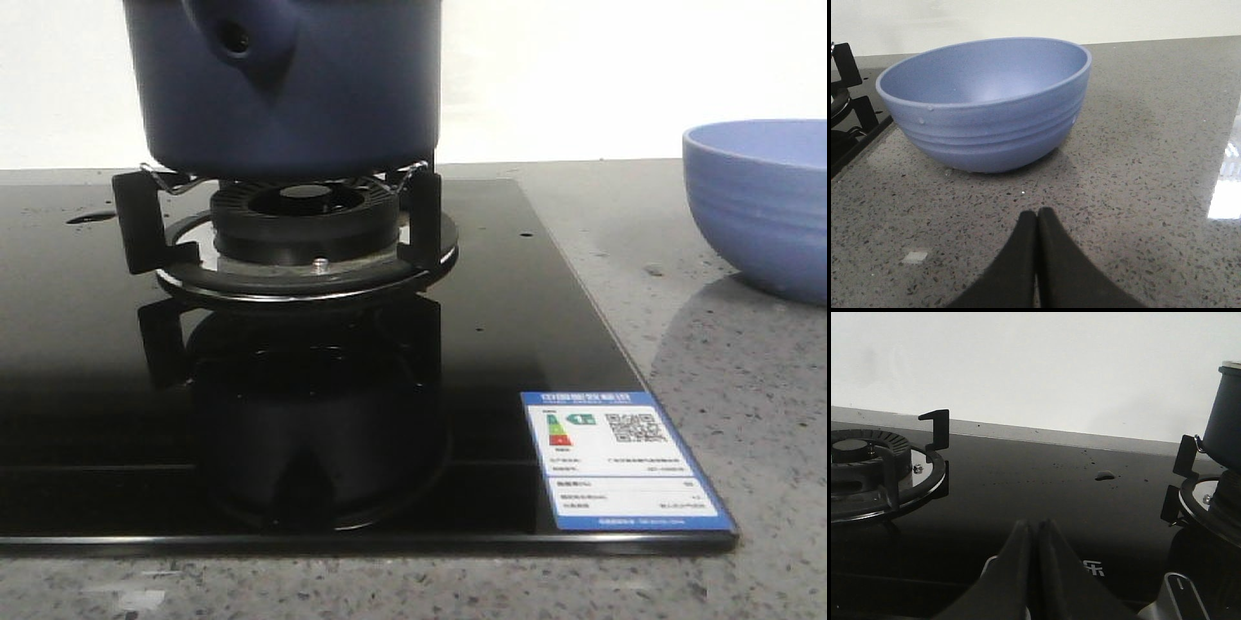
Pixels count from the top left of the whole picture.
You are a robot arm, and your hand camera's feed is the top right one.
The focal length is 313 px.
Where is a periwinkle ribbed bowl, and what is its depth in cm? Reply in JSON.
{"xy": [988, 103], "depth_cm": 16.4}
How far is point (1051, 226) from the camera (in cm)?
9.8
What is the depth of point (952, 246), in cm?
18.0
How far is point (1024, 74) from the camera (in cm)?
29.5
